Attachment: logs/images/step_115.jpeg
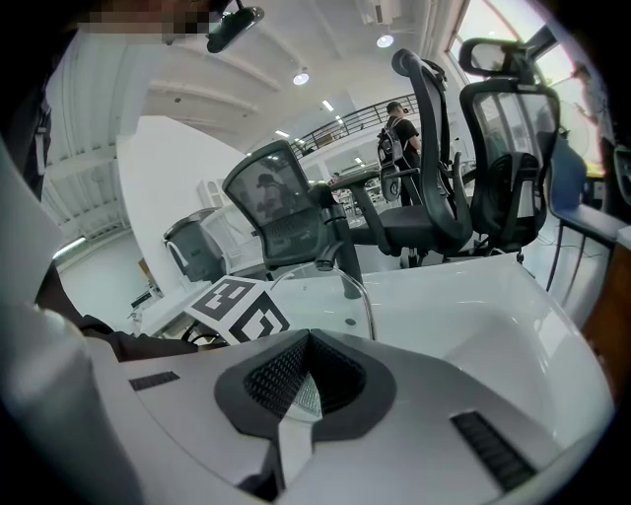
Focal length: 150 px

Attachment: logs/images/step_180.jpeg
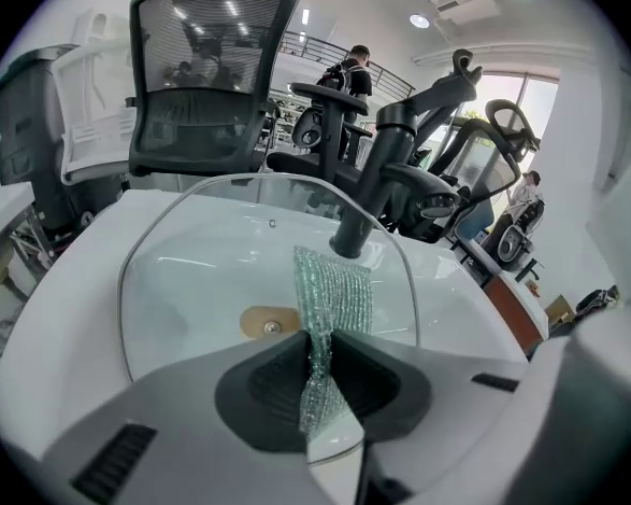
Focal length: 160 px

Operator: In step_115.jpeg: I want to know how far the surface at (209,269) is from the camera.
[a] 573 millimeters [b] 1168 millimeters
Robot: [b] 1168 millimeters
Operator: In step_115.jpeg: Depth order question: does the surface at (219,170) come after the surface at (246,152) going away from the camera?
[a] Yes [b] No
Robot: [b] No
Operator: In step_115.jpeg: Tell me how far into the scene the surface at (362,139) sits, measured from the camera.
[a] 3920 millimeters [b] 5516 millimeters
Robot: [a] 3920 millimeters
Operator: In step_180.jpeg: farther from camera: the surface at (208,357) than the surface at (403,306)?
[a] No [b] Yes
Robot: [a] No
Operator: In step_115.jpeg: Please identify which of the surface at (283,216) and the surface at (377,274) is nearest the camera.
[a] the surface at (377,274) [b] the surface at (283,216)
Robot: [a] the surface at (377,274)
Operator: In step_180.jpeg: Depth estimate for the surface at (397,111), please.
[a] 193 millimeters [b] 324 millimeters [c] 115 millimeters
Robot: [c] 115 millimeters
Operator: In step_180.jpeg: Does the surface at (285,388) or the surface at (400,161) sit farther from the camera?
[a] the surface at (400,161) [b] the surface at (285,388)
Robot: [a] the surface at (400,161)
